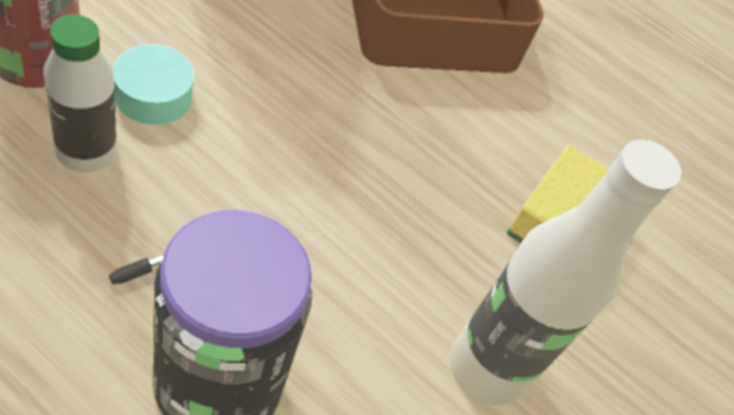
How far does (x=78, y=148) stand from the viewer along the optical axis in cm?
58.5

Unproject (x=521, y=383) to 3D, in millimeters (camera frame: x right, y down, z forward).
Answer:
(102, 116, 542)

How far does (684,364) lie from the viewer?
0.626m

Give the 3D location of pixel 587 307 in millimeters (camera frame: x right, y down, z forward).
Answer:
(122, 56, 461)

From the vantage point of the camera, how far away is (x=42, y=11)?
58.2 centimetres

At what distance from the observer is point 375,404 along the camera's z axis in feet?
1.804

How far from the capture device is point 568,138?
742mm

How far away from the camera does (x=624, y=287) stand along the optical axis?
0.656 m

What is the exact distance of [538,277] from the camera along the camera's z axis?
0.462m

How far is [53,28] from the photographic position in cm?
52.5

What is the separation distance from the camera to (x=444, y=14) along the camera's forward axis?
80.0 centimetres

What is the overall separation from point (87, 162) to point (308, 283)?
258mm

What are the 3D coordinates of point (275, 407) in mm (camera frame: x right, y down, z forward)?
(-58, 126, 510)
